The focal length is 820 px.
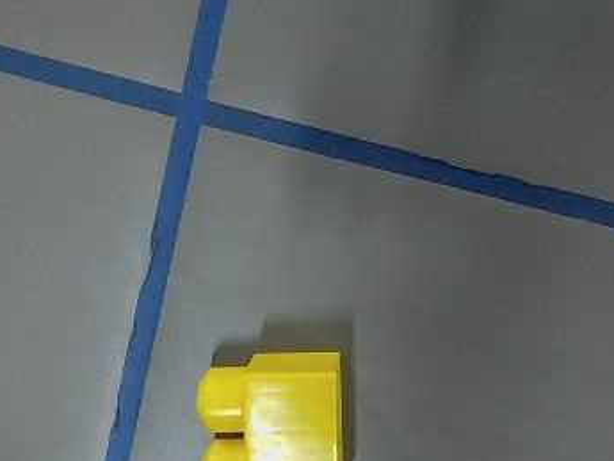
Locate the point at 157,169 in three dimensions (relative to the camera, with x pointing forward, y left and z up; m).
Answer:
(0.325, 0.057, 0.023)

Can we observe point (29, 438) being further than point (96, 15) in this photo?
Yes

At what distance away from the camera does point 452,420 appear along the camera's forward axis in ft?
1.09

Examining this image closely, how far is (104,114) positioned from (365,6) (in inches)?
4.22

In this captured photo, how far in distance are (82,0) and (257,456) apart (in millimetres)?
183

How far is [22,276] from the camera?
1.105ft

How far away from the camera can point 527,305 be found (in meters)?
0.32

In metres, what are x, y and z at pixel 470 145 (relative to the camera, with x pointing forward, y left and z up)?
(0.313, -0.063, 0.033)

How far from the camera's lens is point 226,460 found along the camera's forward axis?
1.043ft

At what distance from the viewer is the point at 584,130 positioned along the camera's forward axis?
308 mm

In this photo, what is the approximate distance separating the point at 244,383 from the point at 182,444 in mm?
53

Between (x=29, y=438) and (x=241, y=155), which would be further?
(x=29, y=438)

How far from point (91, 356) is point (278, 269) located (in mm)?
84

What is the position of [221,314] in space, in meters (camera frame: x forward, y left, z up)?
(0.332, 0.034, -0.033)

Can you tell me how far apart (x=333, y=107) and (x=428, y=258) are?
0.227 ft

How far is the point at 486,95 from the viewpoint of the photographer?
0.31m

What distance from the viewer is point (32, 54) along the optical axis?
324 millimetres

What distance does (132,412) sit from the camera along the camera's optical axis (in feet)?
1.12

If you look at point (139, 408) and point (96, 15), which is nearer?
point (96, 15)

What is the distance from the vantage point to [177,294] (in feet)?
1.09

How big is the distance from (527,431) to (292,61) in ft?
0.58
